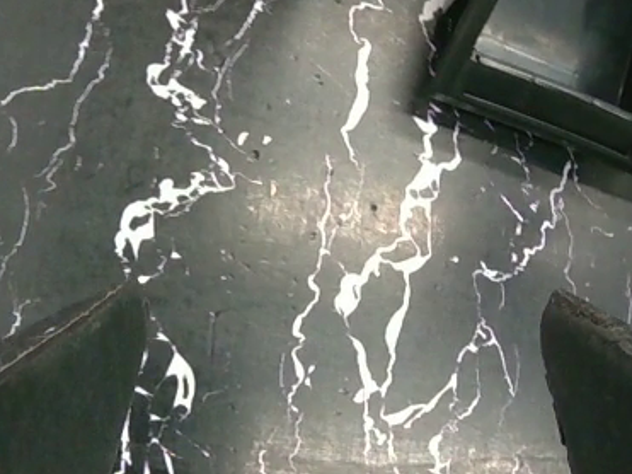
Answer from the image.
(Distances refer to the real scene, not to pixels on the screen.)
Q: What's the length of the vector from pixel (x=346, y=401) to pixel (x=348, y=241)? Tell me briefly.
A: Around 0.077 meters.
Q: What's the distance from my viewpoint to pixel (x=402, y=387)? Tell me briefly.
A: It's about 0.328 meters away.
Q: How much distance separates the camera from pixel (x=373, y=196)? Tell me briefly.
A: I'd say 0.334 meters.
